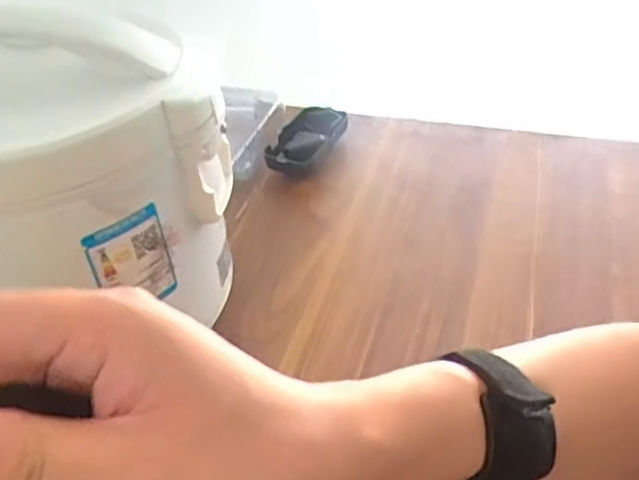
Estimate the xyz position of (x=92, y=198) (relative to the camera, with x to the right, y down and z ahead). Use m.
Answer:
(-0.118, -0.022, 0.344)

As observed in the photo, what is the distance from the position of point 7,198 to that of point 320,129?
35.6 centimetres

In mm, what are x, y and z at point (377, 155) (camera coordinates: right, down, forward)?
(59, -87, 677)

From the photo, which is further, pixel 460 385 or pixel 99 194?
pixel 99 194

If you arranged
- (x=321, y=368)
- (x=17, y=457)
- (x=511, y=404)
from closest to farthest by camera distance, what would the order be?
(x=17, y=457)
(x=511, y=404)
(x=321, y=368)

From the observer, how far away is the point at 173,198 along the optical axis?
0.393 m

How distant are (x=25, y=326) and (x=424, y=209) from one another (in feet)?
1.490

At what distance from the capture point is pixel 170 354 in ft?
0.651

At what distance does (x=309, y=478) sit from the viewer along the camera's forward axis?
0.217 meters

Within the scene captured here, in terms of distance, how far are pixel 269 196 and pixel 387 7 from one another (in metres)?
0.218

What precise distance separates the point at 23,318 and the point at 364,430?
11.7cm

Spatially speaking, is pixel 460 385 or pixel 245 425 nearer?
pixel 245 425

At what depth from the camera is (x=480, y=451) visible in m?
0.267

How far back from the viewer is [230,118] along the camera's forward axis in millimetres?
706

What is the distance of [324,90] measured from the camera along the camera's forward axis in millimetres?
897

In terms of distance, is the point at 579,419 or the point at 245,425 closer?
the point at 245,425

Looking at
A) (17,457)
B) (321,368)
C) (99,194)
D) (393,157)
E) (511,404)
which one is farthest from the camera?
(393,157)

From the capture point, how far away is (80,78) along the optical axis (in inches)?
15.06

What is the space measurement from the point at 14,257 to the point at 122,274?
0.088 metres

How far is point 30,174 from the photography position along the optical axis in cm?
39.4

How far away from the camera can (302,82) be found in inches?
36.62

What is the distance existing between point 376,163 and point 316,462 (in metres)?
0.474

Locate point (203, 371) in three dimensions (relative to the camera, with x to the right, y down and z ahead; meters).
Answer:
(-0.035, 0.040, 0.201)
